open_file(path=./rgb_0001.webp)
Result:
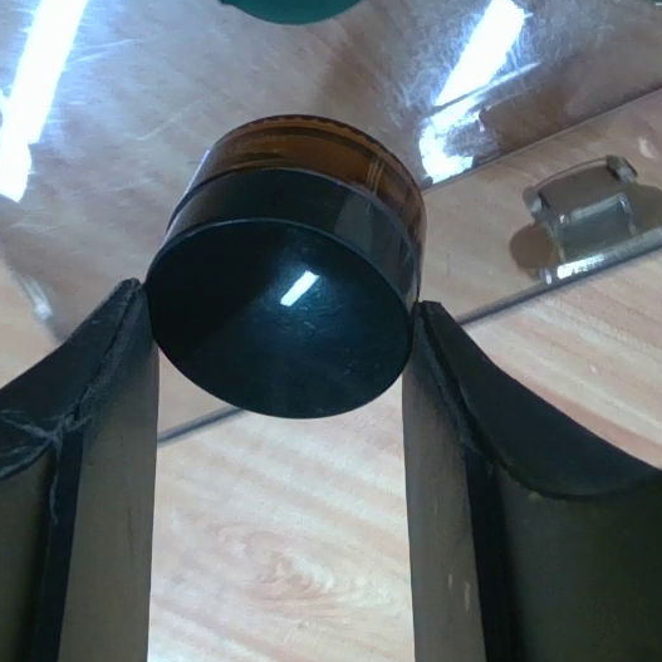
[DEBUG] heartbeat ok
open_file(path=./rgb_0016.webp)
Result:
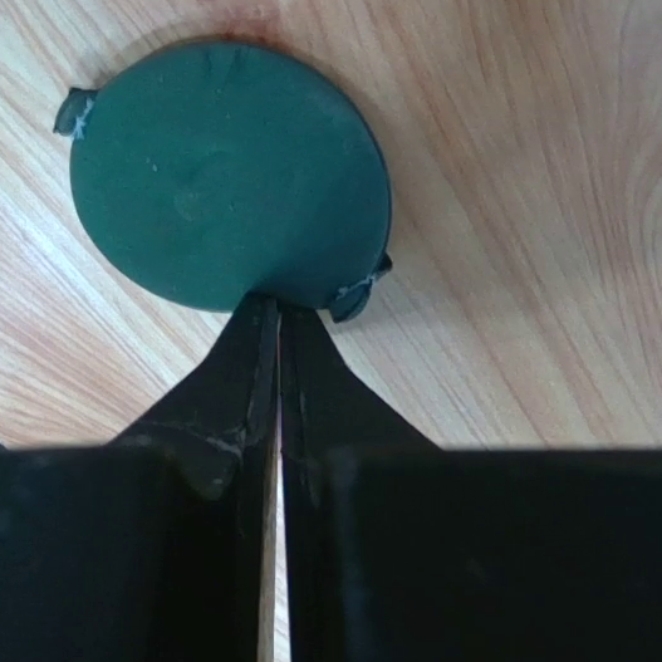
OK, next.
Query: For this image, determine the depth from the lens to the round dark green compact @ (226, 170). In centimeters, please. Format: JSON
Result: {"result_cm": 12.9}
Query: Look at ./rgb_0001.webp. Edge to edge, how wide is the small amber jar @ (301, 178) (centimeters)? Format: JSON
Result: {"result_cm": 4.1}
